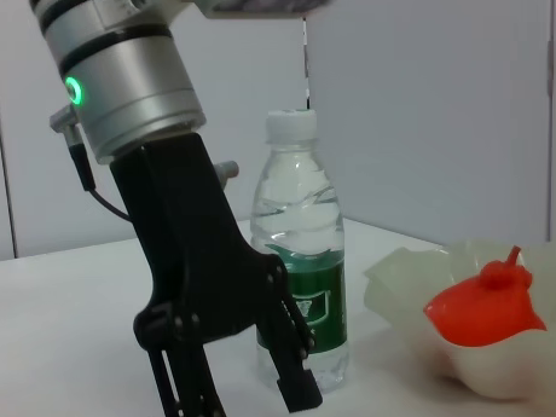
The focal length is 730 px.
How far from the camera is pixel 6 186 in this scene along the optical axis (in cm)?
86.2

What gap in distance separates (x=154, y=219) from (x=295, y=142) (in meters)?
0.14

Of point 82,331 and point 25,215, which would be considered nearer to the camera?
point 82,331

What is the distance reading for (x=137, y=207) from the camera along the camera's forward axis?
0.33 m

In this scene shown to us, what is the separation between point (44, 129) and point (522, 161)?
0.54m

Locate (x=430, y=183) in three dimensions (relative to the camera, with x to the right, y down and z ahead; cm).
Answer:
(17.0, -2.8, 82.6)

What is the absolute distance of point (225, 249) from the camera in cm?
33.9

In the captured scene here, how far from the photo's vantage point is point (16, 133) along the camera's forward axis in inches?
33.62

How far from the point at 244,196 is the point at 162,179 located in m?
0.68

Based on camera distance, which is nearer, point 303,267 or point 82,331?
point 303,267

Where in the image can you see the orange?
(485, 305)

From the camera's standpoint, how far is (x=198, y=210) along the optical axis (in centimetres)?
33.4

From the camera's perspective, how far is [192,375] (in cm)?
32.3

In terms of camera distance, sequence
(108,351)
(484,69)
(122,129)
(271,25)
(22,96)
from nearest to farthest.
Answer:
(122,129)
(108,351)
(484,69)
(22,96)
(271,25)

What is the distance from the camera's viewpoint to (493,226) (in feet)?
2.48

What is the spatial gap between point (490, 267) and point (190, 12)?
1.875ft

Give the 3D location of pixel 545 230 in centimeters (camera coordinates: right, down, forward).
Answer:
(24.8, 2.0, 69.6)

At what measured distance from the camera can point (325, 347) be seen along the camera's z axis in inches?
18.41
